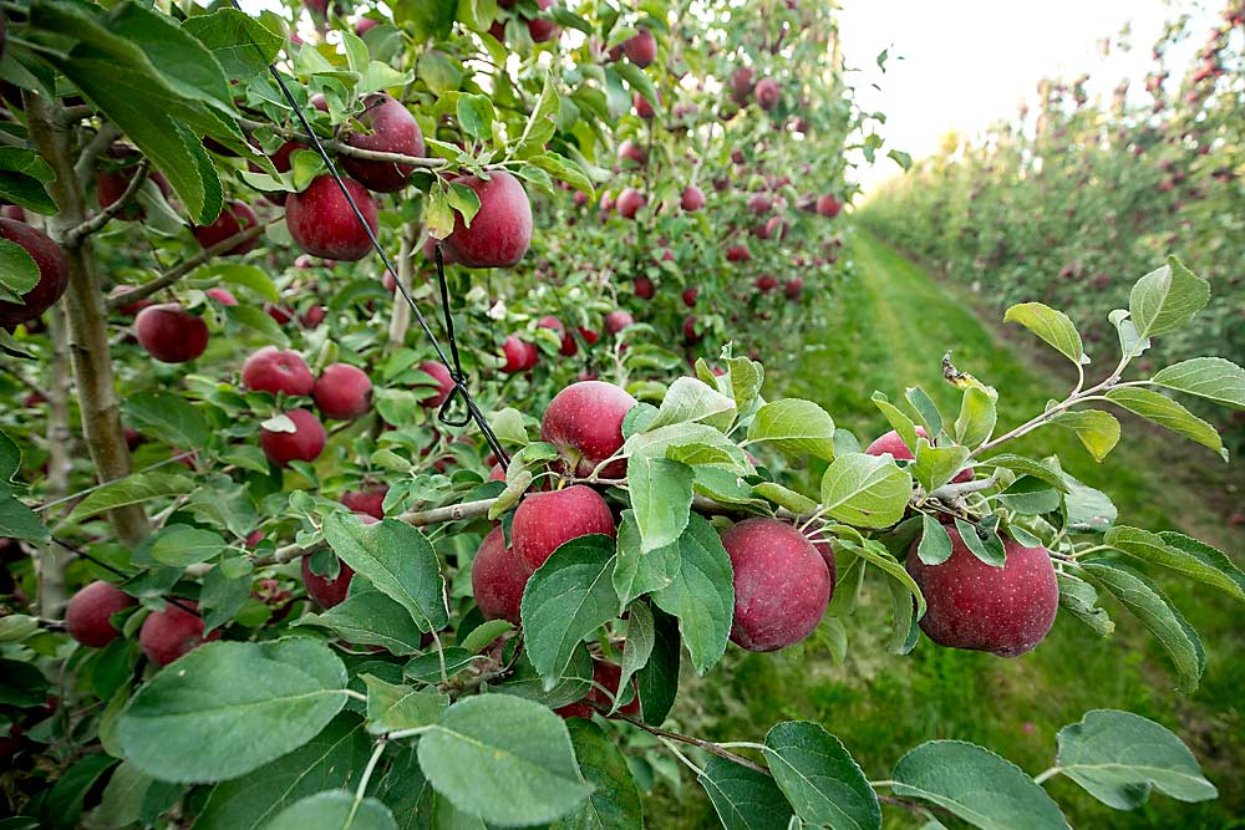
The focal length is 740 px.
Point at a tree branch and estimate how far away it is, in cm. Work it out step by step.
Position in the image: (186, 266)
Opposite edges: (108, 307), (279, 218)
Apparent size = sqrt((279 - 108)^2 + (307 - 218)^2) = 193 px
Actual size ≈ 16.5 cm
Depth = focal length * actual size / apparent size = 740 * 16.5 / 193 = 63.3 cm
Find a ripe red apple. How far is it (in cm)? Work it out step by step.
Position in the image: (987, 597)
Opposite edges: (916, 584), (1058, 606)
Apparent size = sqrt((1058 - 916)^2 + (606 - 584)^2) = 144 px
Actual size ≈ 8.6 cm
Depth = focal length * actual size / apparent size = 740 * 8.6 / 144 = 44.2 cm
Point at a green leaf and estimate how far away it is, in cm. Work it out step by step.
Position in the image: (232, 708)
Opposite edges: (122, 746), (344, 671)
Apparent size = sqrt((344 - 122)^2 + (746 - 671)^2) = 234 px
Actual size ≈ 9.4 cm
Depth = focal length * actual size / apparent size = 740 * 9.4 / 234 = 29.7 cm
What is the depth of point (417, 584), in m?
0.405
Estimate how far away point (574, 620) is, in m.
0.369
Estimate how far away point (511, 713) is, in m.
0.303
